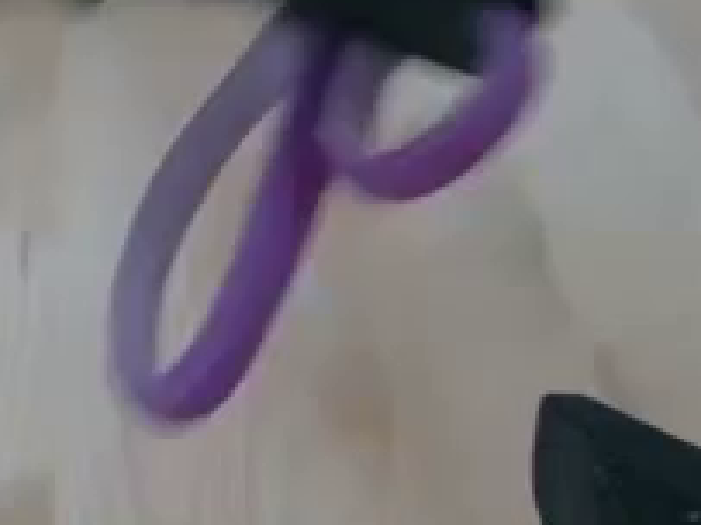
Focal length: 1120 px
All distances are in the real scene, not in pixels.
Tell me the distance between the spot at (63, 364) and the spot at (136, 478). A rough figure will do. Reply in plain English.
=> The spot at (136, 478) lies at a distance from the spot at (63, 364) of about 5 centimeters.
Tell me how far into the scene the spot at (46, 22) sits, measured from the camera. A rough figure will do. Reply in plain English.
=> The spot at (46, 22) is at a depth of 46 centimeters.
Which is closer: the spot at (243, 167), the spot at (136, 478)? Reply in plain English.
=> Between the spot at (243, 167) and the spot at (136, 478), the lens is nearest to the spot at (136, 478).
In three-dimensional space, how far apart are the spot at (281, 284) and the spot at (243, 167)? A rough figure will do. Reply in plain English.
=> The distance from the spot at (281, 284) to the spot at (243, 167) is 18 centimeters.
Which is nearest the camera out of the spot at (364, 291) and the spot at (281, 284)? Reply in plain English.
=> Between the spot at (364, 291) and the spot at (281, 284), the one that comes first in depth is the spot at (281, 284).
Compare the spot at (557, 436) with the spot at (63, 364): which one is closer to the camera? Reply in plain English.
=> Looking at the spot at (557, 436) and the spot at (63, 364), what sits nearer the lens is the spot at (557, 436).
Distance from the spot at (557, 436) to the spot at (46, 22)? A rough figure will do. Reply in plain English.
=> The actual distance between the spot at (46, 22) and the spot at (557, 436) is close to 41 centimeters.
